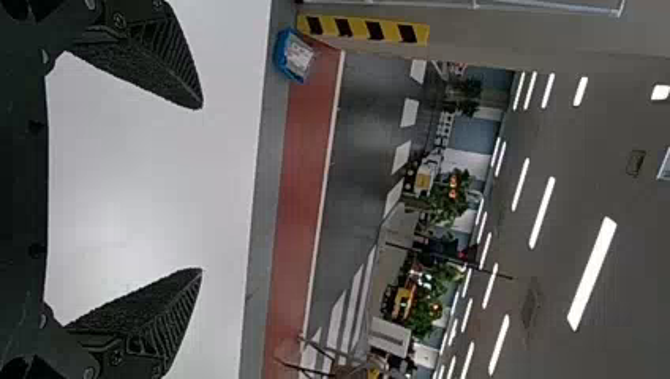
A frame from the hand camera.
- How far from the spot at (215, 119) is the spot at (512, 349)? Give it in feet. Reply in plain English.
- It's about 21.4 ft.
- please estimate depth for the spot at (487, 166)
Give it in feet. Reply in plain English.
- About 41.2 ft.
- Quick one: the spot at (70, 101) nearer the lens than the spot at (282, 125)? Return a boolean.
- True
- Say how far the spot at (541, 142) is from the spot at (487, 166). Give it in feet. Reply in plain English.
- roughly 19.3 ft
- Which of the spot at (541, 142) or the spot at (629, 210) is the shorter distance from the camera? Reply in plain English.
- Closer: the spot at (629, 210)
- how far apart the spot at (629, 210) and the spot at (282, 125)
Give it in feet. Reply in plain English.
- That's roughly 10.7 ft.
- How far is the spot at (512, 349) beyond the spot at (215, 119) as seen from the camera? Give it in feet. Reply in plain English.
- Estimated 16.7 ft.
